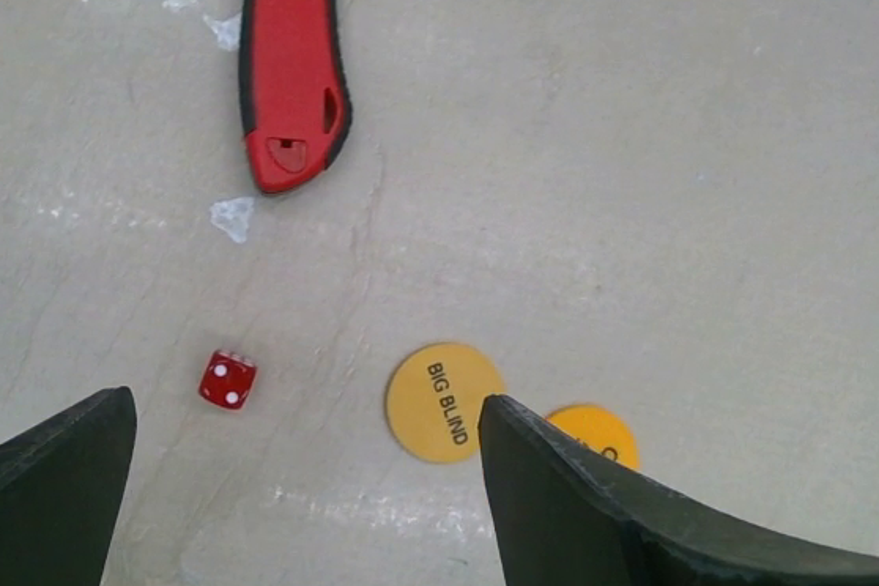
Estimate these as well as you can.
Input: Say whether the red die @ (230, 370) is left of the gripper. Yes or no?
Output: yes
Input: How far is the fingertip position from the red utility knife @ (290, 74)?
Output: approximately 13.5 centimetres
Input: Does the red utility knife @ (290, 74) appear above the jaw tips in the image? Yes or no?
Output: yes
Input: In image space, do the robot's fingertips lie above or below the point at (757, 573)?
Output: above
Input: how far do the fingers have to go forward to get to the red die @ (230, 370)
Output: approximately 6.3 centimetres
